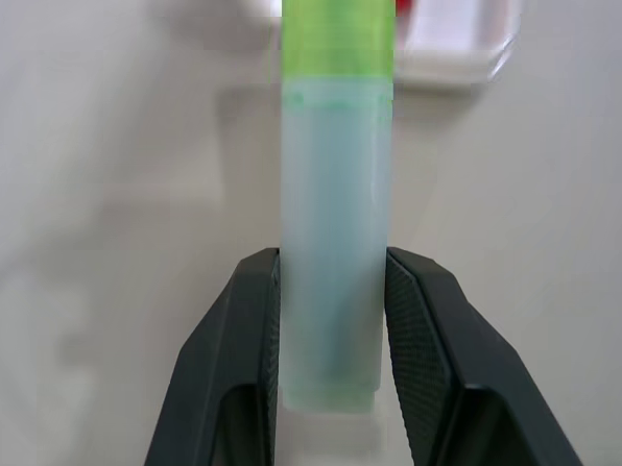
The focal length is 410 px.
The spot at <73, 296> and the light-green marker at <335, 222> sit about 12.6 cm from each other.
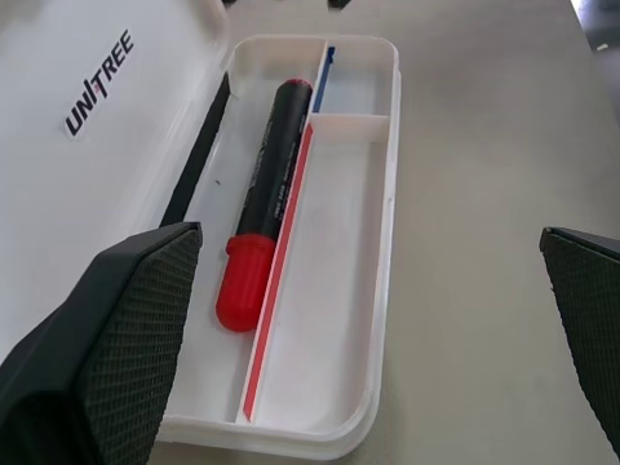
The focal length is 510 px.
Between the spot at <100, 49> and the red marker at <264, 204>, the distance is 7.8 cm.
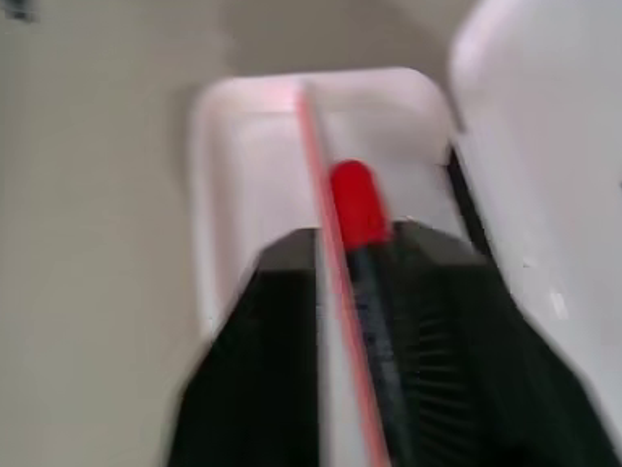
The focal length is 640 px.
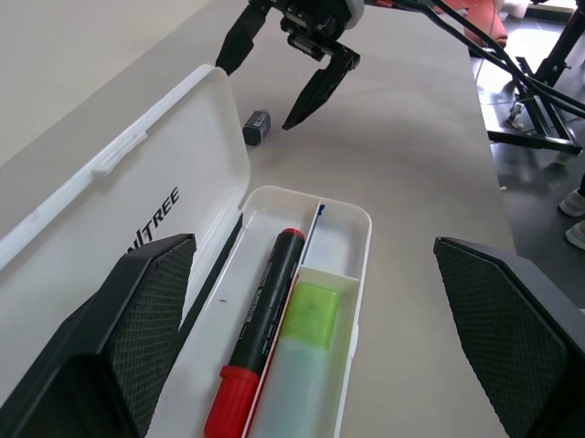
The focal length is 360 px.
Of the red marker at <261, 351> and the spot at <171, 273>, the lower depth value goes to the spot at <171, 273>.
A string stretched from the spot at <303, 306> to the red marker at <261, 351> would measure 3.4 cm.
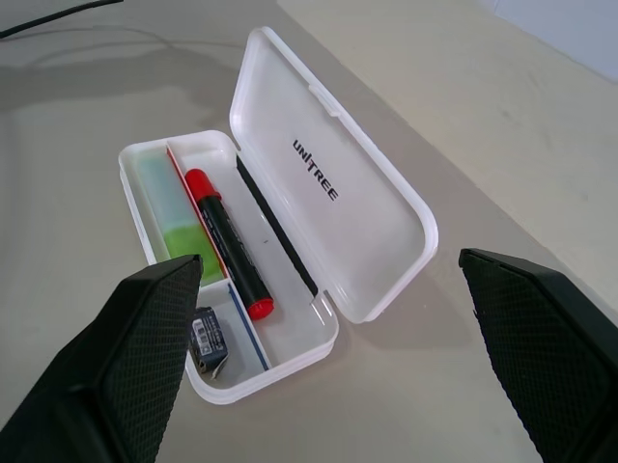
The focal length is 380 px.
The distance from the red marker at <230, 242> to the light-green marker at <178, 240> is 3.4 cm.
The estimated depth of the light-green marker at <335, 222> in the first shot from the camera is 8.7 cm.
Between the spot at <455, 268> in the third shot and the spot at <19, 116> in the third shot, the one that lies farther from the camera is the spot at <19, 116> in the third shot.
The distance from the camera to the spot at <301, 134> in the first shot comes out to 8.9 cm.
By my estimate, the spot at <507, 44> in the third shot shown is 19.9 cm from the camera.
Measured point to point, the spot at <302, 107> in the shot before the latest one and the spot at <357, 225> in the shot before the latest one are 10.4 cm apart.
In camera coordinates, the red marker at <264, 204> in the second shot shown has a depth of 20.0 cm.
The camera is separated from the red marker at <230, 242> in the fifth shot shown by 24.6 cm.
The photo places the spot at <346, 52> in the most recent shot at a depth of 51.4 cm.
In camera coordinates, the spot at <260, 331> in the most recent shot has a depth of 23.1 cm.
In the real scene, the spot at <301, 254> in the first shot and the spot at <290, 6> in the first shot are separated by 5.5 cm, point to point.
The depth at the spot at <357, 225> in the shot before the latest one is 25.3 cm.
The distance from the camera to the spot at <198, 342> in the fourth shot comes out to 18.6 cm.
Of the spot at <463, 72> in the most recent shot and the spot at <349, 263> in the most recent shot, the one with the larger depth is the spot at <463, 72> in the most recent shot.
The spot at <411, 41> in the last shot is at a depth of 57.7 cm.
